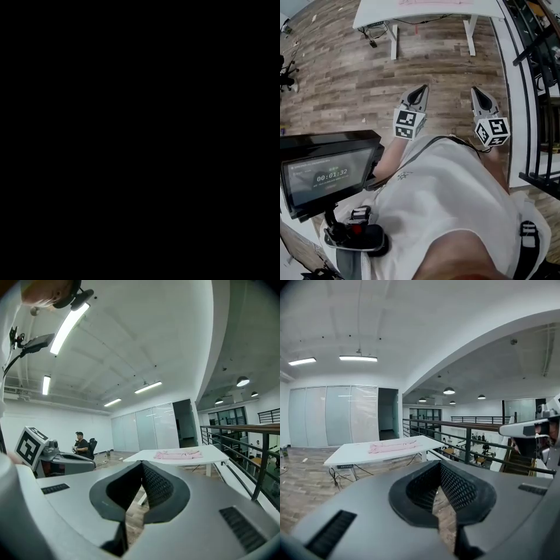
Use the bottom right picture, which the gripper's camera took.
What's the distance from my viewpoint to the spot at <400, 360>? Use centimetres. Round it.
approximately 296 cm

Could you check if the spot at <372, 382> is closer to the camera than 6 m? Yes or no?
yes

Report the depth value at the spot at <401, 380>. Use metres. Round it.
approximately 3.15 m

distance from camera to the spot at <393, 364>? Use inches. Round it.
approximately 114 in

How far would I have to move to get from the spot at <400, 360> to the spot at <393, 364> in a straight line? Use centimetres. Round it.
approximately 31 cm

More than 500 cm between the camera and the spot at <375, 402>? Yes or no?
no

